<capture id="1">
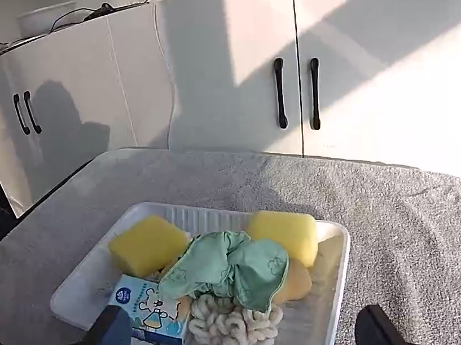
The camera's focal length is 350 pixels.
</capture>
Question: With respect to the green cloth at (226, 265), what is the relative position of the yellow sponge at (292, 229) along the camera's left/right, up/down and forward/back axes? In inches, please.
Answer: right 2.3, up 1.0, forward 2.3

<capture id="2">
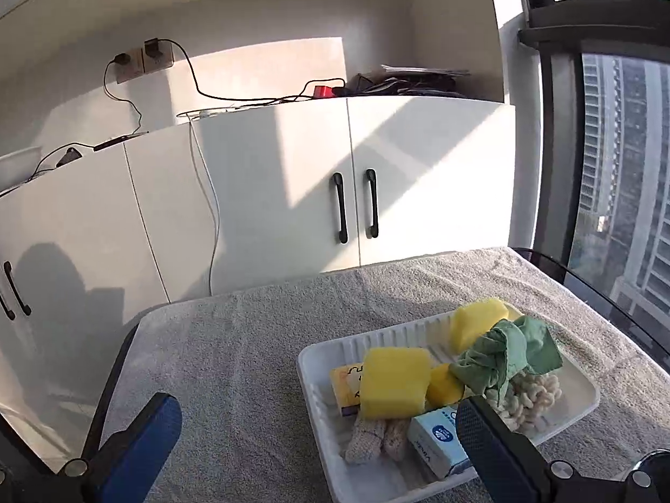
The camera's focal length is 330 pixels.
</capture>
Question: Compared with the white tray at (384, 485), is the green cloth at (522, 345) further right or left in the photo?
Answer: right

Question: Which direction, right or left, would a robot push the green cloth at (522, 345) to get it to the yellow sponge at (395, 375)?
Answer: left

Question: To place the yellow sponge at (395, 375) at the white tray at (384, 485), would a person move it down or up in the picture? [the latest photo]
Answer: down

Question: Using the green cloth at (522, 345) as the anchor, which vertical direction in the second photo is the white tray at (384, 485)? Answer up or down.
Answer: down

